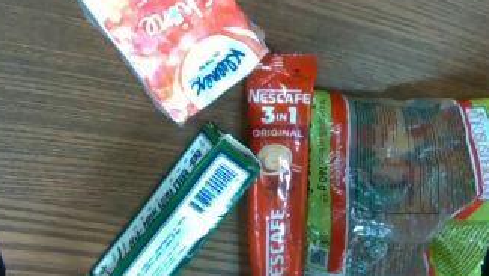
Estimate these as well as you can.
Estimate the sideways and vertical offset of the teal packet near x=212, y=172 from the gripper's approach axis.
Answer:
Left: 0.014 m, down: 0.055 m.
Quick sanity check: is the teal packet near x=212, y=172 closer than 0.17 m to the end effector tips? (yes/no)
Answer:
Yes.
